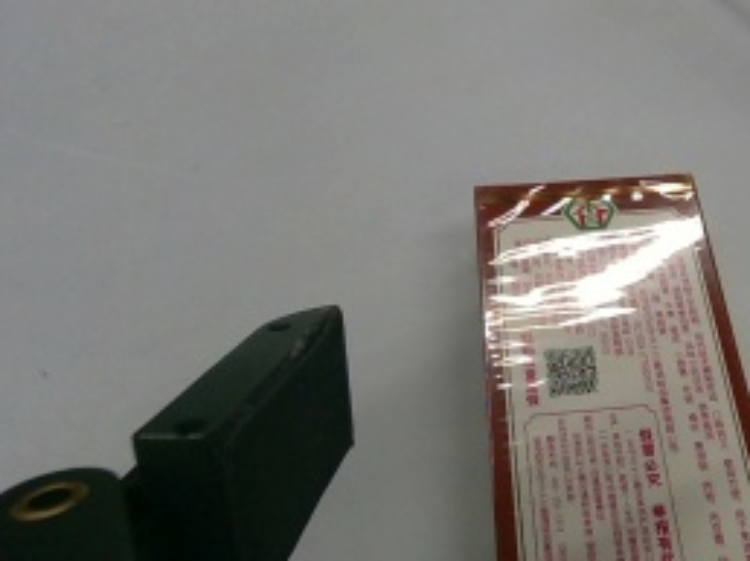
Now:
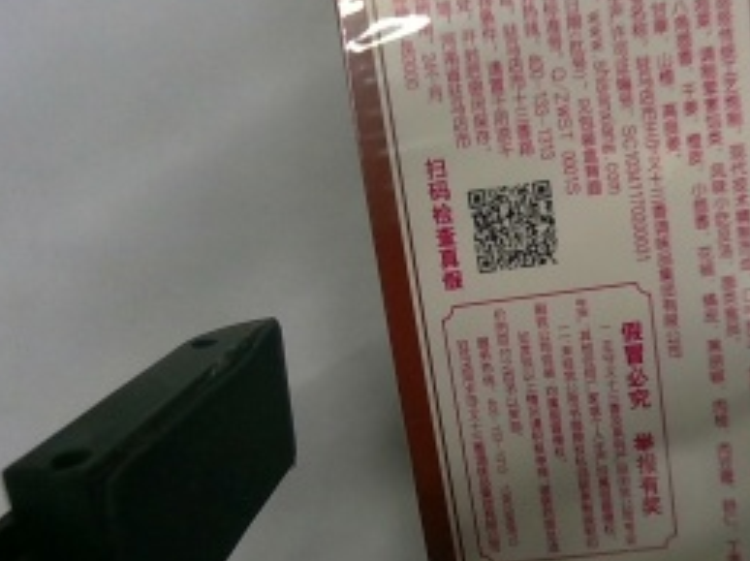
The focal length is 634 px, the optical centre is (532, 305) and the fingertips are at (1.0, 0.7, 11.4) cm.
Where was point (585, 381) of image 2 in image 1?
[617, 466]
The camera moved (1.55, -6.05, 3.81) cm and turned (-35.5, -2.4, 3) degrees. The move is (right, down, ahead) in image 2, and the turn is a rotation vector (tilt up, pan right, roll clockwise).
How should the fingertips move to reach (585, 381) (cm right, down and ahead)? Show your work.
Same point in image 1: (617, 466)
Lens distortion: small
Without the rotation = (617, 466) rotated by (35.5, 2.4, -3) degrees = (647, 52)
Disparity in y = 52 - 381 = -329 px
Pixels from centre = 52 - 305 = -253 px
Depth = (focal length * move down - pixels from centre * move ahead) / disparity = (634 * (-6.05) - (-253) * 3.81) / (-329) = (-3835.7 - (-963.93)) / (-329) = -2871.77 / (-329) = 8.7 cm
Right of the camera = (x - centre x) * depth / focal length = (585 - 532) * 8.7 / 634 = 0.7 cm
Down from the camera = (y - centre y) * depth / focal length = (381 - 305) * 8.7 / 634 = 1.0 cm
Offset = (right, down, depth) - fingertips = (0.7, 1.0, 8.7) - (1.0, 0.7, 11.4) = (-0.3, 0.3, -2.7) cm
Is that point where the fingertips would close? maybe
